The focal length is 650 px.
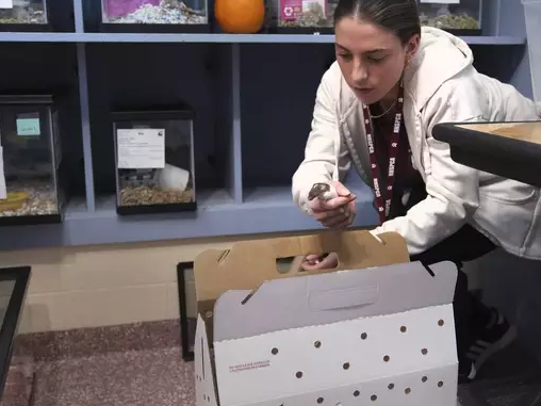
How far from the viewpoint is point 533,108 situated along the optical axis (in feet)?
4.43

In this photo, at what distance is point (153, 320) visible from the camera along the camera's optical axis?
5.55 feet

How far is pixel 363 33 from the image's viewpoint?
1130mm

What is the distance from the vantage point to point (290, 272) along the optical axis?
3.46 feet

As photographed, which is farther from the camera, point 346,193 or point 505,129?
point 346,193

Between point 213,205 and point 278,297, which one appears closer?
point 278,297

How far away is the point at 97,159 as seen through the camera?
1770 millimetres

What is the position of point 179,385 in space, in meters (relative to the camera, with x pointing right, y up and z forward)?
(-0.21, -0.42, 1.50)

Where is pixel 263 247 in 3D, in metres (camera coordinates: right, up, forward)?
(-0.01, -0.07, 0.97)

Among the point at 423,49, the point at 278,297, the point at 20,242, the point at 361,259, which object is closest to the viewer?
the point at 278,297

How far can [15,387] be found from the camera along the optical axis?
1.26 meters

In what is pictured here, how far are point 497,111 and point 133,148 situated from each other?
800mm

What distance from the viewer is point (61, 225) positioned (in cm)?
152

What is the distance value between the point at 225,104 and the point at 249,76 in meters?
0.16

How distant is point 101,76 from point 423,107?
36.2 inches

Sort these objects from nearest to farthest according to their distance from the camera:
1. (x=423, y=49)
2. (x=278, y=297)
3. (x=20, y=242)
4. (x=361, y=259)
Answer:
1. (x=278, y=297)
2. (x=361, y=259)
3. (x=423, y=49)
4. (x=20, y=242)

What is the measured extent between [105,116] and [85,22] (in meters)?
0.25

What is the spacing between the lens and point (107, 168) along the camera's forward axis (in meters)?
1.79

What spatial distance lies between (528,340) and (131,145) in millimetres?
1071

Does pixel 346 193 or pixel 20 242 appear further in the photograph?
pixel 20 242

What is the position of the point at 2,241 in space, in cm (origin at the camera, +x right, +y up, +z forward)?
(-62, -9, 150)

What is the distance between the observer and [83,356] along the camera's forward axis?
1.64 meters

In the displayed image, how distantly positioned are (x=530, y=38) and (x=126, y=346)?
1189 millimetres
